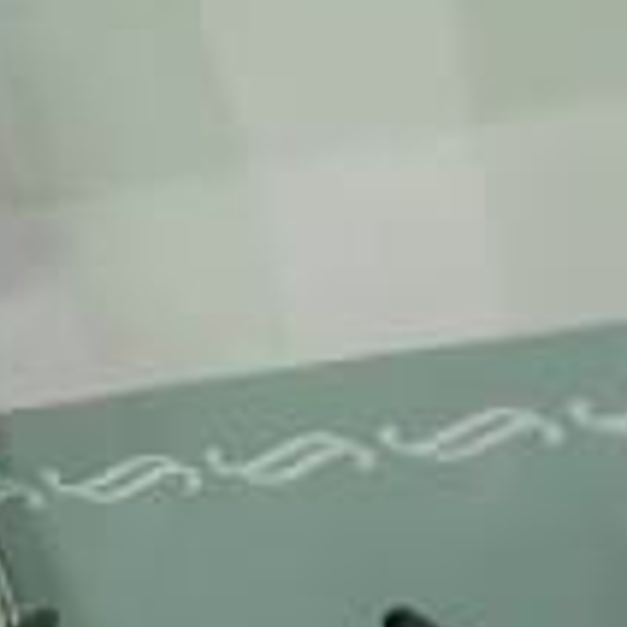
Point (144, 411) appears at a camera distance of 28.5 cm.
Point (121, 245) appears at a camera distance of 26.8 cm.
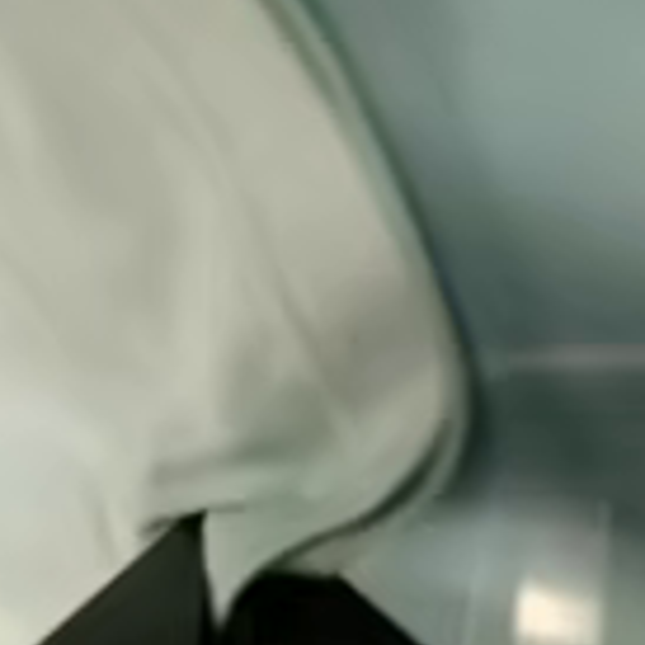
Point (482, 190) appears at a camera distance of 12.4 cm.
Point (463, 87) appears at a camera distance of 11.6 cm.
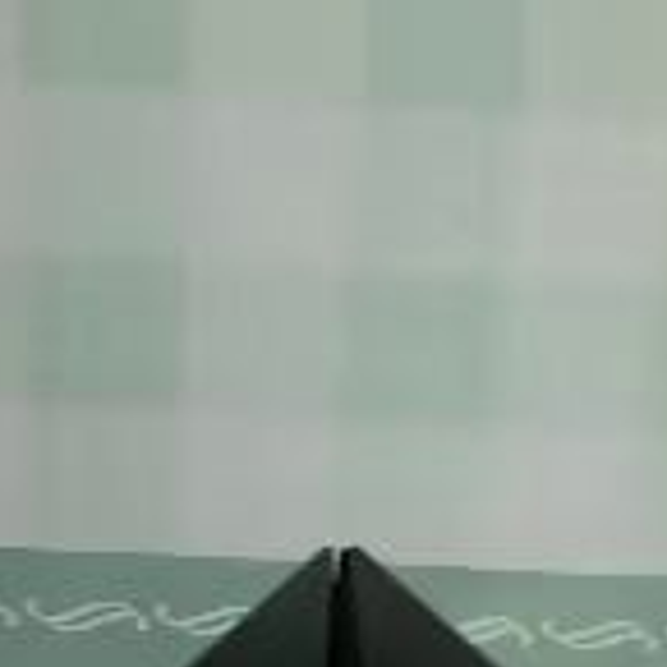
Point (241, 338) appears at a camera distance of 28.1 cm.
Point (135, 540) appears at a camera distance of 29.5 cm.
